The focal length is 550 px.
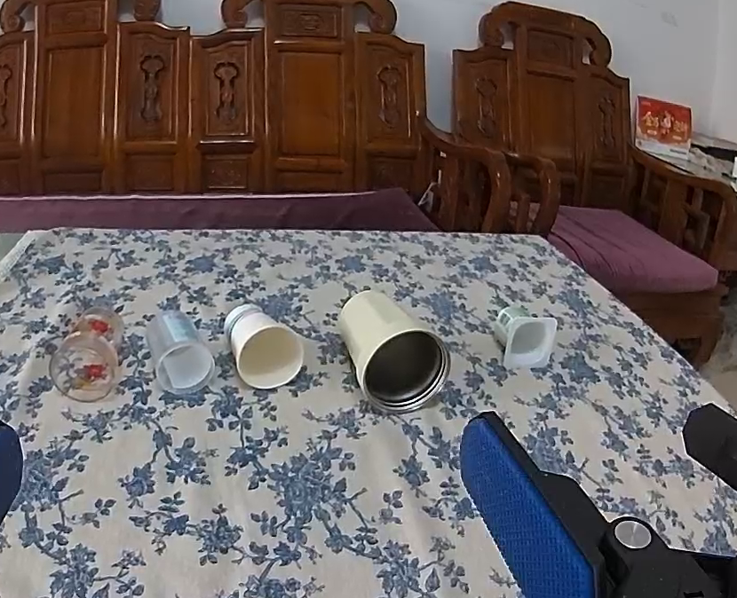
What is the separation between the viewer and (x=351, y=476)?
1.486 feet

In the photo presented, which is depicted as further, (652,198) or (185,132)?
(652,198)

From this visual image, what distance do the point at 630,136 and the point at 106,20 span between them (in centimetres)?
178.7

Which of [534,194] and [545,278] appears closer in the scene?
[545,278]

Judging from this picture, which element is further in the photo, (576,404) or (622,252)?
(622,252)

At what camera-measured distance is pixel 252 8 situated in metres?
1.426

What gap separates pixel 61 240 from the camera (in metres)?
0.817

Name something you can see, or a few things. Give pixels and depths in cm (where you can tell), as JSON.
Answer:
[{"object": "small pale green square cup", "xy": [526, 337], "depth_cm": 63.7}, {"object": "blue-flowered cloth", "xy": [289, 508], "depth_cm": 40.9}, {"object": "white paper cup", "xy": [264, 346], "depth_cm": 53.5}, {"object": "large cream steel-lined tumbler", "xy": [392, 350]}, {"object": "clear plastic cup", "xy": [179, 353]}, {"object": "carved wooden sofa", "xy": [155, 127], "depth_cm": 144.0}]

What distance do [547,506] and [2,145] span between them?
5.730 feet

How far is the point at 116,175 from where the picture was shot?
1437mm

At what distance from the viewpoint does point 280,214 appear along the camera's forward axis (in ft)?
4.497

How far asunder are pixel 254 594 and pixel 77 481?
0.181 m

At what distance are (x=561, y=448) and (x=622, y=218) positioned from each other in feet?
4.453

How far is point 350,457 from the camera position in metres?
0.475

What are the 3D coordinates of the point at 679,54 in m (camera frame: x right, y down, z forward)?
(1.292, -0.905, 1.753)

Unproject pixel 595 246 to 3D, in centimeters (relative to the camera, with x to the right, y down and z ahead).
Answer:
(60.0, -12.7, 133.9)

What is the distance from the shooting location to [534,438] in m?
0.523

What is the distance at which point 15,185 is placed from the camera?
136.8 centimetres
